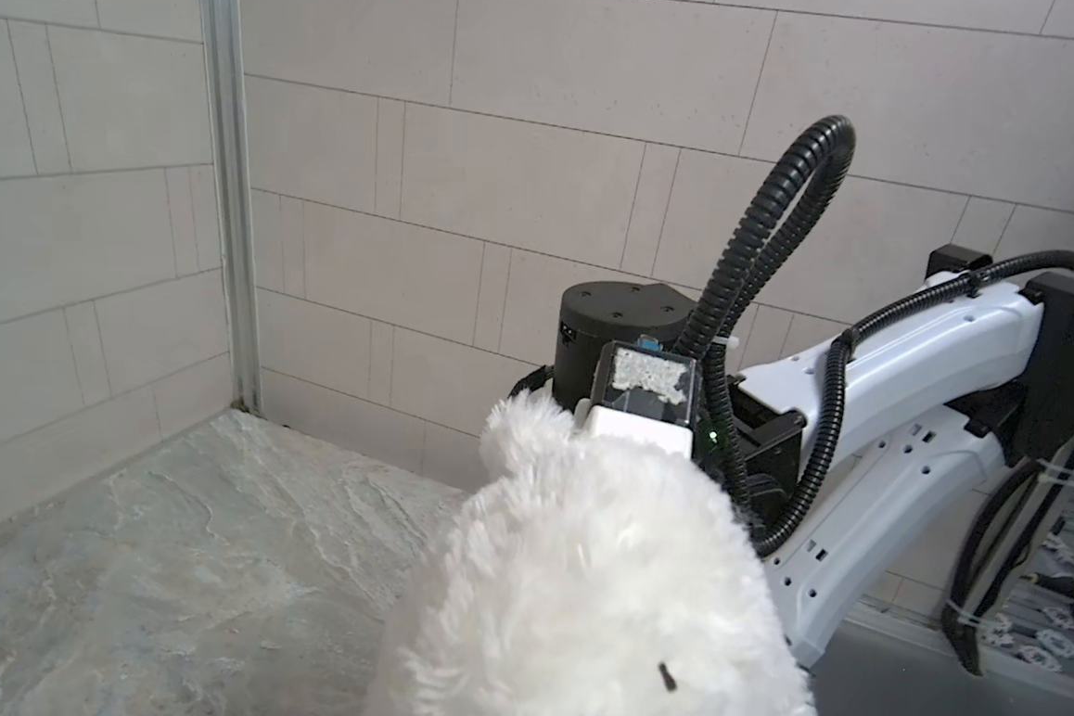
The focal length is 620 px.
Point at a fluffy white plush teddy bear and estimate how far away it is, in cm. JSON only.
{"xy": [580, 627], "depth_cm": 11.5}
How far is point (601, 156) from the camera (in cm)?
70.2
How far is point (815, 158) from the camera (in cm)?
21.4
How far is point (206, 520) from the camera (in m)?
0.74
